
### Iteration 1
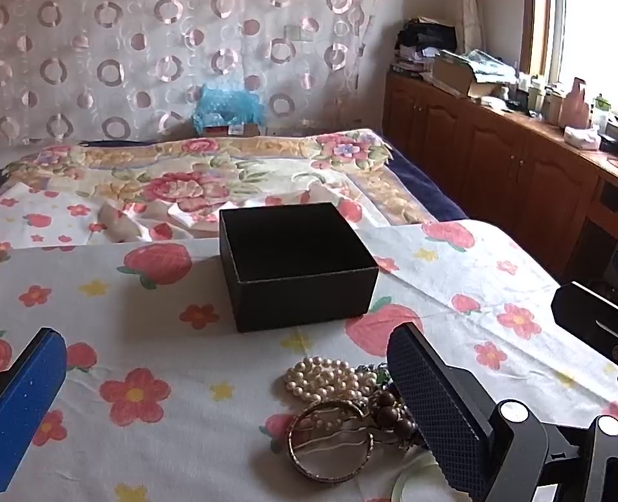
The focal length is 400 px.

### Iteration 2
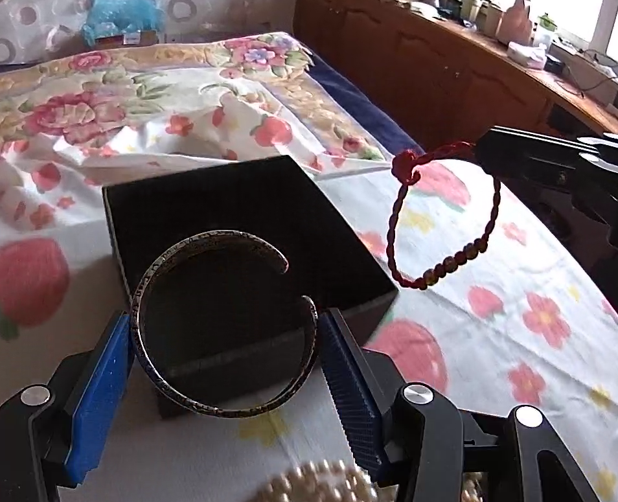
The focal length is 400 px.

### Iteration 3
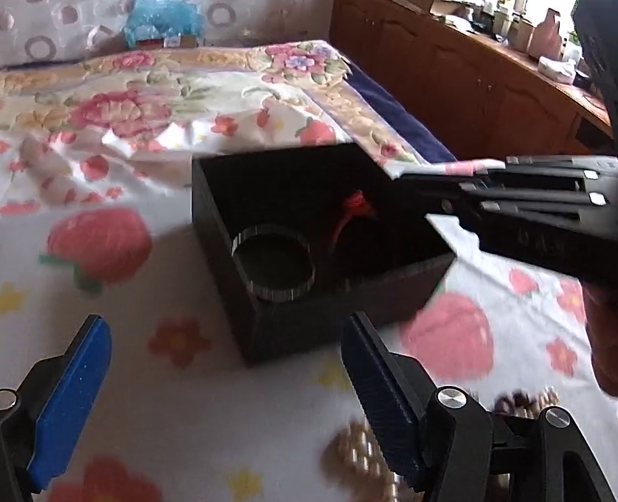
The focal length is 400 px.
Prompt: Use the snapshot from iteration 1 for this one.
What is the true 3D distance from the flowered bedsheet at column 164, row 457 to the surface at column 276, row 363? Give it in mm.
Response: 123

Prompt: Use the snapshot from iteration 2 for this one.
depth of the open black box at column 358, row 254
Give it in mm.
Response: 223

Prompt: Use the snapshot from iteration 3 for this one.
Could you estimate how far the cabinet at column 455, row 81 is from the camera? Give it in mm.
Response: 1472

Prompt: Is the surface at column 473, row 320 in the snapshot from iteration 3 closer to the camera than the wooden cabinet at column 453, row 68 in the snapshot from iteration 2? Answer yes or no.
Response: yes

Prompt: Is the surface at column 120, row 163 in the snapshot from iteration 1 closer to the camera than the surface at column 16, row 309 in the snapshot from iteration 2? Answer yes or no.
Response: no

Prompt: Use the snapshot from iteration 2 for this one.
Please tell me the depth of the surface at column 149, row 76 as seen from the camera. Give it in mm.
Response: 1013

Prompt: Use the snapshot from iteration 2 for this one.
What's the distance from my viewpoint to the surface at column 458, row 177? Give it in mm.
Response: 414

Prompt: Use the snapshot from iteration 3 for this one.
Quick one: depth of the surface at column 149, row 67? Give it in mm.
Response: 1089

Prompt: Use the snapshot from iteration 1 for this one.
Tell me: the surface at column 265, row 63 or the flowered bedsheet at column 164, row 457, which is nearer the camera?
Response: flowered bedsheet at column 164, row 457

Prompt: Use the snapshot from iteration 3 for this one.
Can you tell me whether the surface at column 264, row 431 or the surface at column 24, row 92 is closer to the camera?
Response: surface at column 264, row 431

